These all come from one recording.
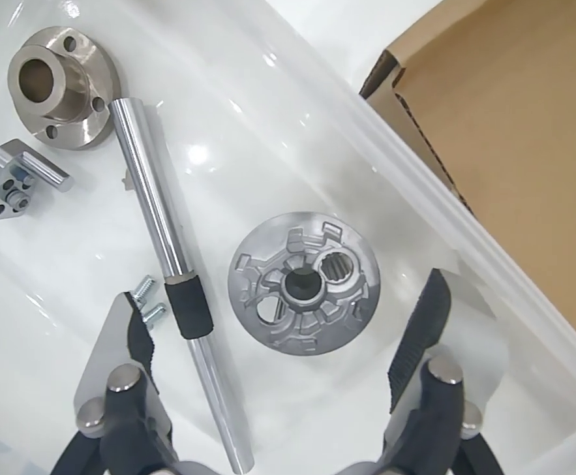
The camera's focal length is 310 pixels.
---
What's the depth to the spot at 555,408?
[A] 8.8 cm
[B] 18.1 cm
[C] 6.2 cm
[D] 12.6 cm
B
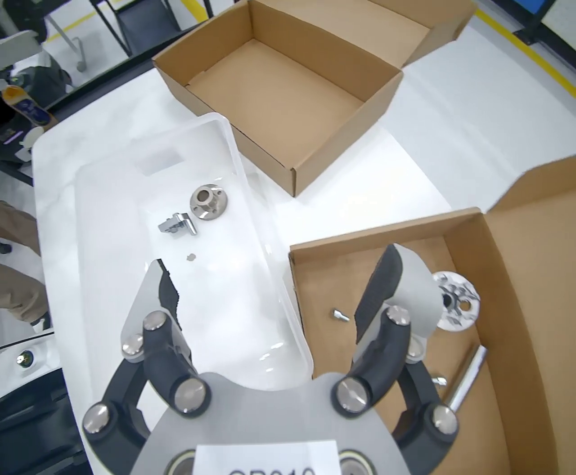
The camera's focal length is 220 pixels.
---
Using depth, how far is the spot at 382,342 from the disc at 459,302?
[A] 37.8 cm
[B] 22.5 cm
B
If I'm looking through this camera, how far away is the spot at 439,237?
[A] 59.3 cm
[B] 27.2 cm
B
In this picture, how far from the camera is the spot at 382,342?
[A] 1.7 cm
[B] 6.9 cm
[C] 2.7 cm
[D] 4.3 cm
B
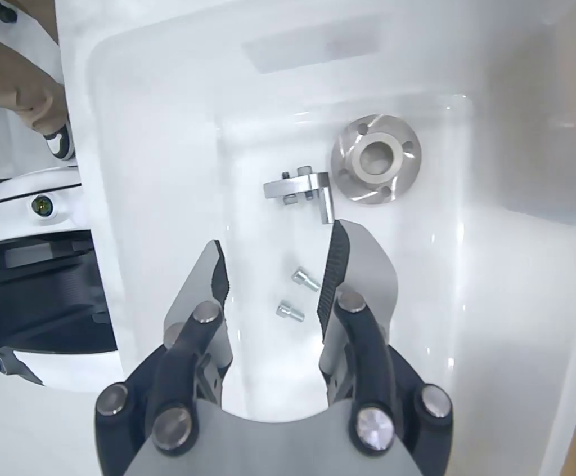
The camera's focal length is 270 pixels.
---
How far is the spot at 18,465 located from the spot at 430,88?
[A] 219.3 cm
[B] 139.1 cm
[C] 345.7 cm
A
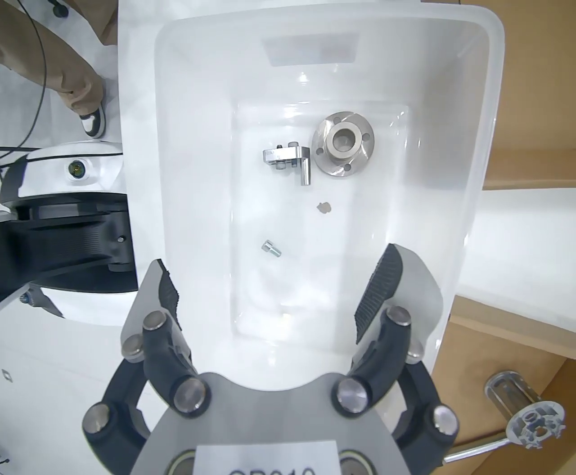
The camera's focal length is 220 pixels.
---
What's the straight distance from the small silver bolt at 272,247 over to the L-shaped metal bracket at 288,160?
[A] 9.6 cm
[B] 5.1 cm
A
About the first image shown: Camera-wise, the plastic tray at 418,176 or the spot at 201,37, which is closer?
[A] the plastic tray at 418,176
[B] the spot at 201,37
A
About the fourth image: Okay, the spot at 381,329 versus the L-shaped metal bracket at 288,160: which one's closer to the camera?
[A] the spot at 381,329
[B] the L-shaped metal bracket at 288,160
A
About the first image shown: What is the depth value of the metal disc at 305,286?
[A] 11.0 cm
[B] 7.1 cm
A
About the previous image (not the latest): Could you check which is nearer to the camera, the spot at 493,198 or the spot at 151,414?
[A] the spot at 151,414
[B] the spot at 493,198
A
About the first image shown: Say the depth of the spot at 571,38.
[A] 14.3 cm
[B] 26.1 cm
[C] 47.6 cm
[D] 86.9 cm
A
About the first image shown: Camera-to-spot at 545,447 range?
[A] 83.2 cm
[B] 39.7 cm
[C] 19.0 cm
C
